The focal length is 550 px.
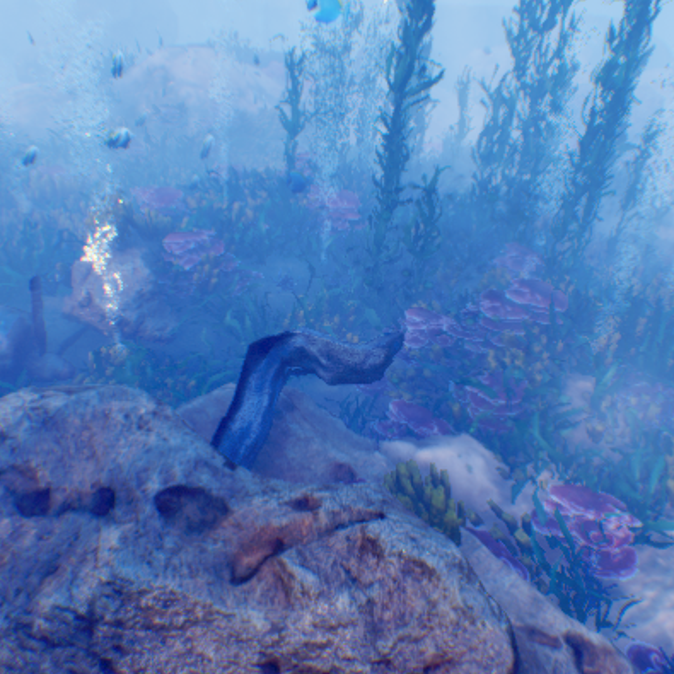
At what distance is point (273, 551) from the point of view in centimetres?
423

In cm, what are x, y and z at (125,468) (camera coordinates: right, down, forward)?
(-191, 119, 503)

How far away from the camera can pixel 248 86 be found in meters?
22.7

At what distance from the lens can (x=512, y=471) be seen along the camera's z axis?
7859 millimetres

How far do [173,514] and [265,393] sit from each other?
223cm

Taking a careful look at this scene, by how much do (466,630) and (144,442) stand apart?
3.29 metres

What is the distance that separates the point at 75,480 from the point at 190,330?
5.88 meters

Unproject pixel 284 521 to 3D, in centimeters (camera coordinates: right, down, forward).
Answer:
(-42, 147, 438)

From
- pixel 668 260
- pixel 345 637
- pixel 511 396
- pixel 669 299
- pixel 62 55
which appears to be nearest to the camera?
pixel 345 637

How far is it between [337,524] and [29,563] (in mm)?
2628

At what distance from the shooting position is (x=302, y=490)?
4.76 m

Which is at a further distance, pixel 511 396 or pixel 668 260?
pixel 668 260

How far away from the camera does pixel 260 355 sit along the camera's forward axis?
662cm

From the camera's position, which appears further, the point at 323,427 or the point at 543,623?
the point at 323,427

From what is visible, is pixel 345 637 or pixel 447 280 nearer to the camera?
pixel 345 637

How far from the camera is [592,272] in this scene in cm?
1270

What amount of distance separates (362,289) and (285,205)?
2829 mm

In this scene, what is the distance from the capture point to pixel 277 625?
3.82m

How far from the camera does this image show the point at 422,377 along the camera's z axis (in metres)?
9.78

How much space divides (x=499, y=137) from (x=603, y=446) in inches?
311

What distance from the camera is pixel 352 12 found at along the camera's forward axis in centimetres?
1429

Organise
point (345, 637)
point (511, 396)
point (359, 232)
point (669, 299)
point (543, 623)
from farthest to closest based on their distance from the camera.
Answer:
point (359, 232) → point (669, 299) → point (511, 396) → point (543, 623) → point (345, 637)

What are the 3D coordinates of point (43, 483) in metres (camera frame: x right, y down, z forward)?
(-2.69, 1.35, 5.10)
